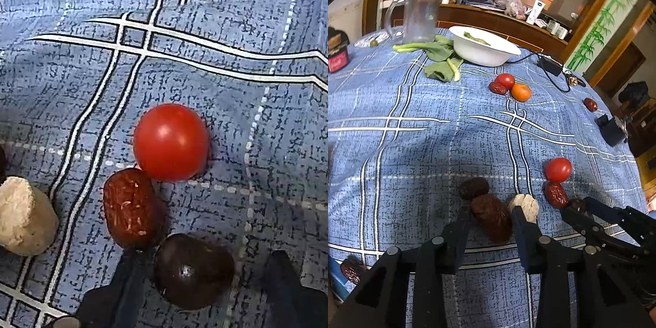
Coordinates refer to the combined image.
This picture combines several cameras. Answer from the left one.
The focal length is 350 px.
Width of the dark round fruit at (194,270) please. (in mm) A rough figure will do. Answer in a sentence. I'd say 28 millimeters.
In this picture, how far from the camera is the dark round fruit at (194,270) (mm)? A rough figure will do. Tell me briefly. Around 110 millimeters.
